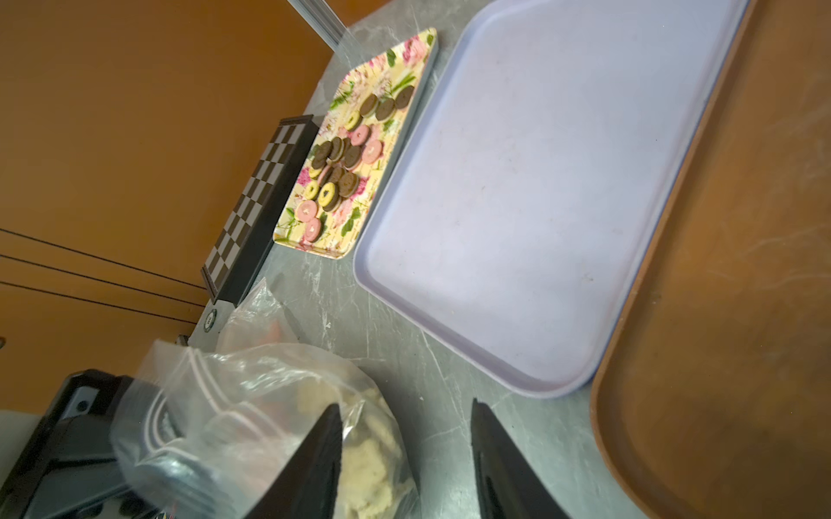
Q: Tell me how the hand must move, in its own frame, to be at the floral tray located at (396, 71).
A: Left: 0.018 metres; up: 0.119 metres; forward: 0.408 metres.
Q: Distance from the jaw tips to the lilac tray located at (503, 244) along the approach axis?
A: 0.126 metres.
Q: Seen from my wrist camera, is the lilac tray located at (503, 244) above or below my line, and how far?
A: Up: 0.001 metres.
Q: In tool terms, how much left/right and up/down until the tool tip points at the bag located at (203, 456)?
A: Left: 0.099 metres; down: 0.058 metres.
